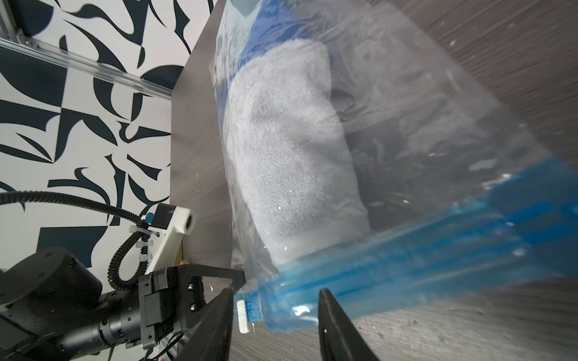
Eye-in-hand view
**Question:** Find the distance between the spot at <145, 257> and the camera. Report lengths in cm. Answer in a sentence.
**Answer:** The spot at <145, 257> lies at roughly 27.7cm from the camera.

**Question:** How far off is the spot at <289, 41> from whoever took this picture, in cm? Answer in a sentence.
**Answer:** The range from the camera to the spot at <289, 41> is 16.8cm.

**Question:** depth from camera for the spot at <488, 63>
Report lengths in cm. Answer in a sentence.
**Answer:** The spot at <488, 63> has a depth from the camera of 12.2cm.

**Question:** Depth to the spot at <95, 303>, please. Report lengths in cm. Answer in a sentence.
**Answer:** The range from the camera to the spot at <95, 303> is 21.9cm.

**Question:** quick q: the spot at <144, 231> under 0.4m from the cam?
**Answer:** Yes.

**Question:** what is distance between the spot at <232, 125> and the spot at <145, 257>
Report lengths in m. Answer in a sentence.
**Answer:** A string stretched from the spot at <232, 125> to the spot at <145, 257> would measure 0.223m.

